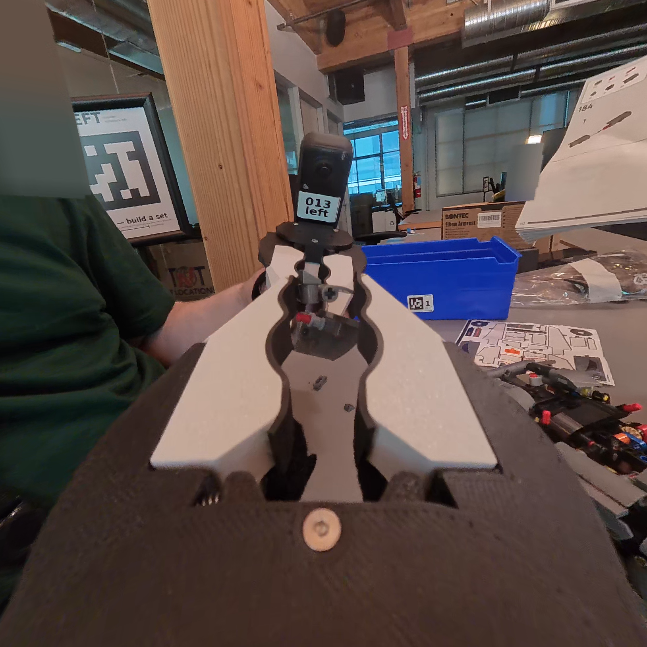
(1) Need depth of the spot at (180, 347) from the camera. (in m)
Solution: 0.43
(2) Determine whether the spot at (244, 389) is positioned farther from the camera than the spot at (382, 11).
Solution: no
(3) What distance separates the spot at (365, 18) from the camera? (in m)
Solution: 4.10
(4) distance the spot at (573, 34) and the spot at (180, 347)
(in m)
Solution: 6.11
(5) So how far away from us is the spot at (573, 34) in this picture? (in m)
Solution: 3.87
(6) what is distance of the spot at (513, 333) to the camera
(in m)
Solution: 0.45
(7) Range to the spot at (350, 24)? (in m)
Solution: 4.19
